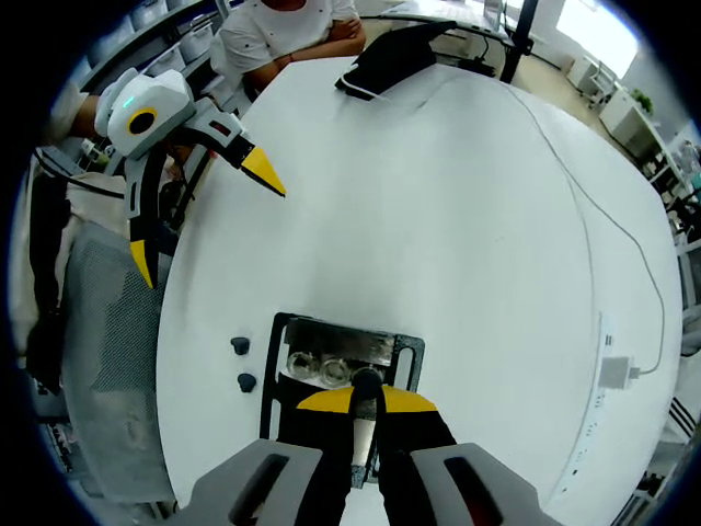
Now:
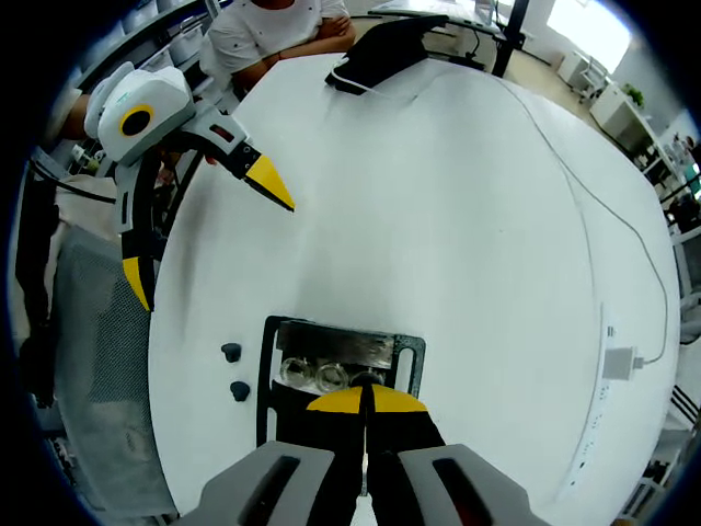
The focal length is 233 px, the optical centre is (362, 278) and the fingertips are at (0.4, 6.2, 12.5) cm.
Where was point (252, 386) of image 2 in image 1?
[258, 378]
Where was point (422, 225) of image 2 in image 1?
[425, 229]
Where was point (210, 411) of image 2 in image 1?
[216, 401]
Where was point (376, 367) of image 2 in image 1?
[376, 364]
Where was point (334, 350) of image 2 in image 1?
[338, 346]
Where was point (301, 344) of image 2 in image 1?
[308, 340]
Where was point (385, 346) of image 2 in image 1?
[385, 345]
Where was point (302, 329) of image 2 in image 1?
[309, 326]
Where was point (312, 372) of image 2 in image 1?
[317, 366]
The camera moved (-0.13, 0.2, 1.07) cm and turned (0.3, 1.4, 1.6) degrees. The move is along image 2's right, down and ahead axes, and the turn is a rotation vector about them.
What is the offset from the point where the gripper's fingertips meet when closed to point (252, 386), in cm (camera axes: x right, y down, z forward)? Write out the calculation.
Same point in image 1: (258, 378)
Lens distortion: too large to triangulate
Estimated depth ≈ 18.0 cm
Right of the camera ≈ -10.2 cm
Down from the camera ≈ 9.9 cm
From the fingertips = (right, down, depth) - fingertips = (-10.2, 9.9, 18.0) - (0.4, 6.2, 12.5) = (-10.6, 3.7, 5.5) cm
Between the fingers? no
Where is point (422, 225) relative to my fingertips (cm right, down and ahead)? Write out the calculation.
Same point in image 1: (425, 229)
Lens distortion: small
Corrected for the turn = (425, 229) rotated by (-0.3, -1.4, -1.6) degrees = (418, 229)
Parallax in x = 418 - 422 = -4 px, too small to triangulate
Estimated depth ≈ 20.7 cm
Right of the camera ≈ 5.5 cm
Down from the camera ≈ -4.9 cm
From the fingertips = (right, down, depth) - fingertips = (5.5, -4.9, 20.7) - (0.4, 6.2, 12.5) = (5.1, -11.1, 8.2) cm
Between the fingers? no
